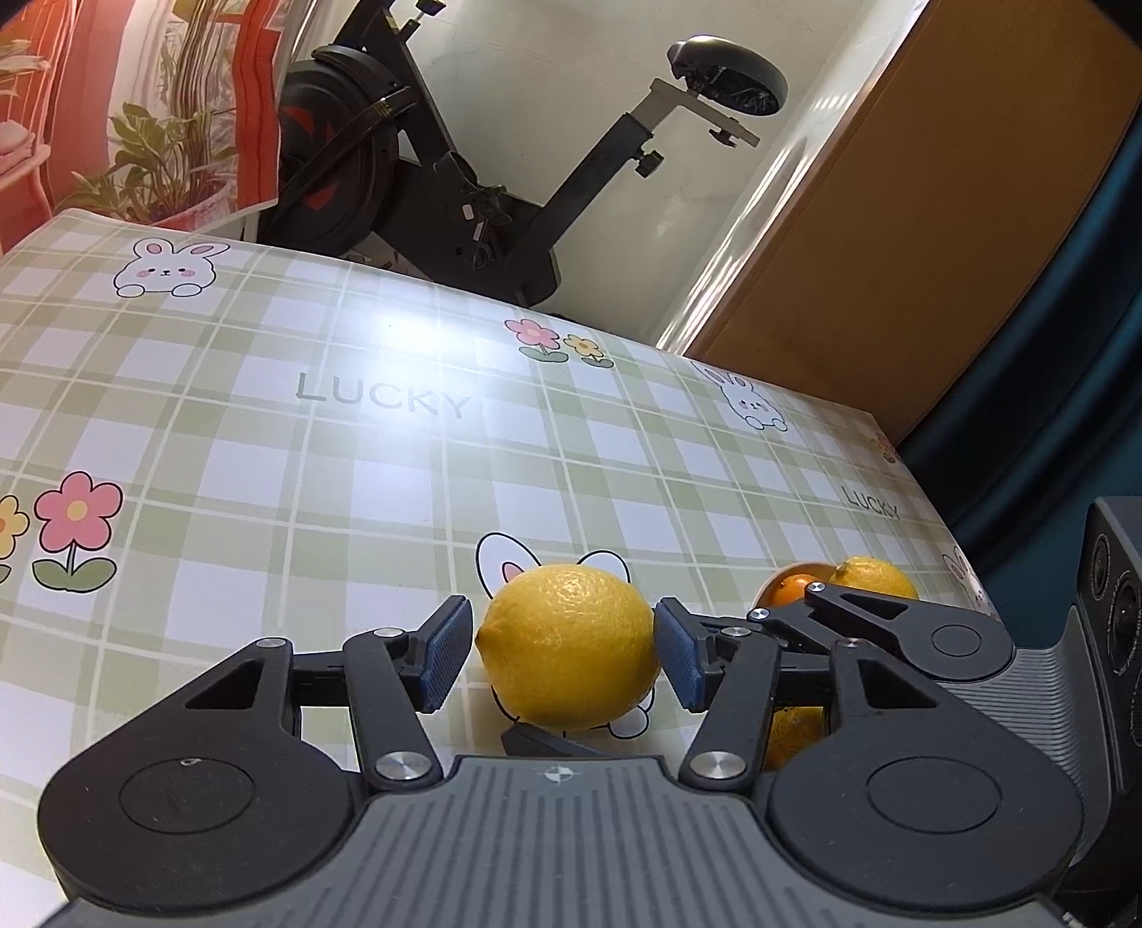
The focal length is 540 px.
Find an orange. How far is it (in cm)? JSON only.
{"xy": [786, 587], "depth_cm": 24.3}
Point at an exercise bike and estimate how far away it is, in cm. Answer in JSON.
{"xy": [470, 236], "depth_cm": 89.1}
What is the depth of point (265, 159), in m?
0.772
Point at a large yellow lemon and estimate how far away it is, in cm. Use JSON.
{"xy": [564, 642], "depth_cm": 14.0}
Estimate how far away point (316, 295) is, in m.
0.290
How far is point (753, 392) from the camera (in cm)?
46.2
